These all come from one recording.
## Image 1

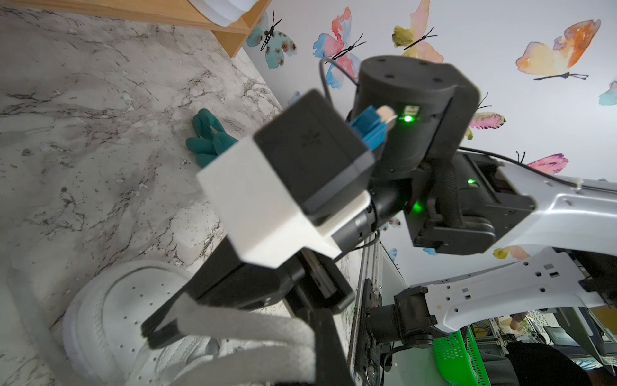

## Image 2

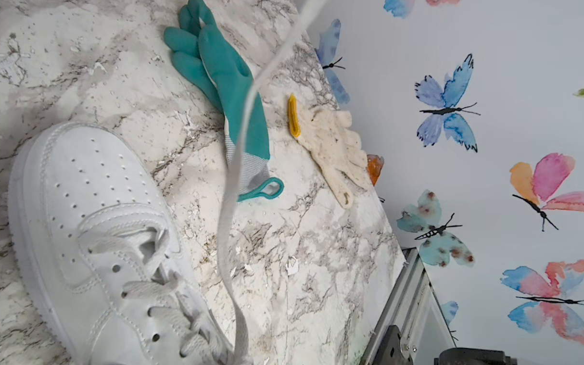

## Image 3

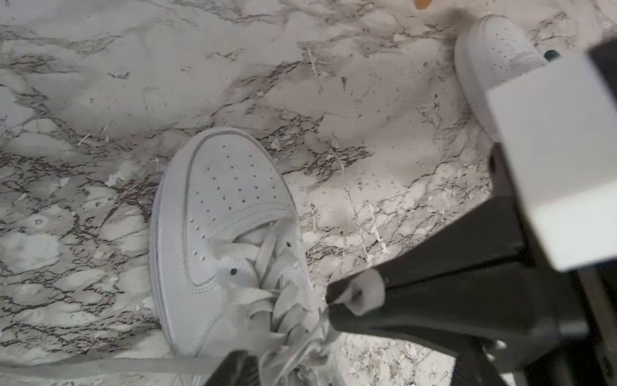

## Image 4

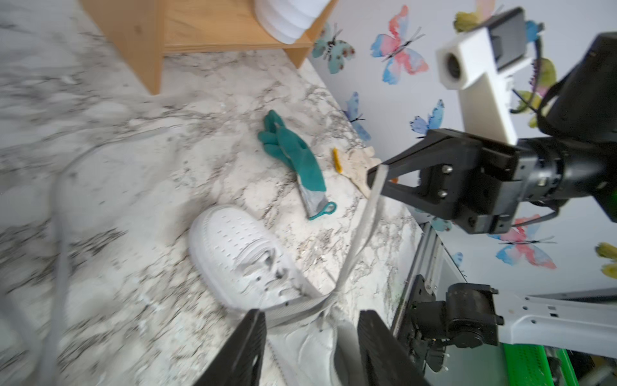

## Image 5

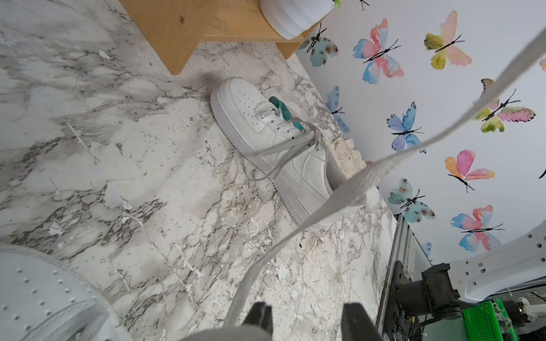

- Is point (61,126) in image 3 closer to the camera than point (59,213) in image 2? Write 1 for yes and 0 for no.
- 0
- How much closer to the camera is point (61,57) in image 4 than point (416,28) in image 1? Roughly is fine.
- 21 cm
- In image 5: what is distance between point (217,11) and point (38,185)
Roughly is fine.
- 25 cm
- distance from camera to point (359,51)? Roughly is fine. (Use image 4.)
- 59 cm
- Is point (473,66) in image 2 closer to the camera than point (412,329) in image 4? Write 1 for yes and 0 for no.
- 0
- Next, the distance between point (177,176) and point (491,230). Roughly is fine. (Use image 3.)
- 20 cm
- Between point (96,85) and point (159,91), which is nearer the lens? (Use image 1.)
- point (96,85)
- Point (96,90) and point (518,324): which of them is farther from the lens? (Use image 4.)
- point (518,324)
